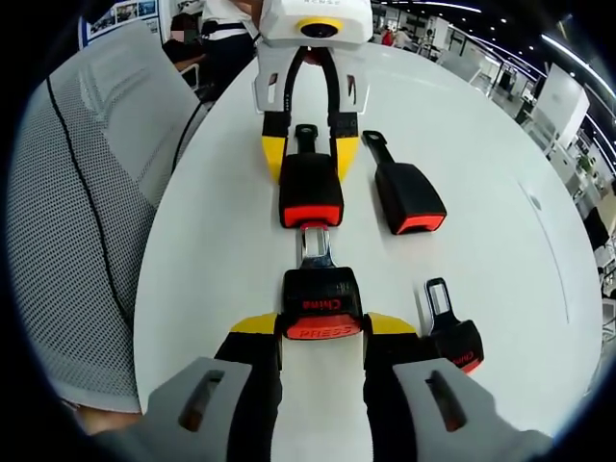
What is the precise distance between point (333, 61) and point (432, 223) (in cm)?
16.9

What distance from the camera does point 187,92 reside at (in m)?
0.248

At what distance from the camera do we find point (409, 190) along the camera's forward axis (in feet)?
0.551

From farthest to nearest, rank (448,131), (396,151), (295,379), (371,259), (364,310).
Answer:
(448,131), (396,151), (371,259), (364,310), (295,379)

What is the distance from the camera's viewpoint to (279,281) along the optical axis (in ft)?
0.495

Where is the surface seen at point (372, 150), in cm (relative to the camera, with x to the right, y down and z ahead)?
(7.1, -9.8, 23.0)

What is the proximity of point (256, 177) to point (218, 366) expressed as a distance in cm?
18.7

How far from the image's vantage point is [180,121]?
0.813ft

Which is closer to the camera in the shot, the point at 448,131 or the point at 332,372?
the point at 332,372

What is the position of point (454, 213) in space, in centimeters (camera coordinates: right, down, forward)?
(16.4, -2.0, 19.9)

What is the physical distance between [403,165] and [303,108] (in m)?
0.200

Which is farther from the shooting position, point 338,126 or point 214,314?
point 338,126

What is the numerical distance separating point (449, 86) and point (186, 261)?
0.889m

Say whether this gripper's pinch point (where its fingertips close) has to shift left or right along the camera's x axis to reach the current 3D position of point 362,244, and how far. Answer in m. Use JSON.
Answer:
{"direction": "right", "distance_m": 0.036}

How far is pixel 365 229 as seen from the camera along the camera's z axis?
0.589ft

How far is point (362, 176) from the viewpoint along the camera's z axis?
0.214 meters

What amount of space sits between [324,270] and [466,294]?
0.464 ft

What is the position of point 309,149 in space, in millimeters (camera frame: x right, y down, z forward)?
(-6, -90, 215)

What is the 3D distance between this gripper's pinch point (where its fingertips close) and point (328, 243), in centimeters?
6.1

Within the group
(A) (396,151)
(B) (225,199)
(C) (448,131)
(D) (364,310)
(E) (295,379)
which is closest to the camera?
(E) (295,379)

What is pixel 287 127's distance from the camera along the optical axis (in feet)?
0.510

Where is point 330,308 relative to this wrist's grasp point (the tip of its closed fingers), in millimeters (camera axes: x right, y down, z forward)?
(5, -15, -8)

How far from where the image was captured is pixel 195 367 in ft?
0.169

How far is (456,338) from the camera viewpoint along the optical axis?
0.106 m

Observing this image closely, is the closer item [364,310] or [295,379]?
[295,379]

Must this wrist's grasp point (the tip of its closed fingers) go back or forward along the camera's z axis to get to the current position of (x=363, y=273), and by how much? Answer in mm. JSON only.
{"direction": "forward", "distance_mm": 32}

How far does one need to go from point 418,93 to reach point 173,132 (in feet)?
1.744
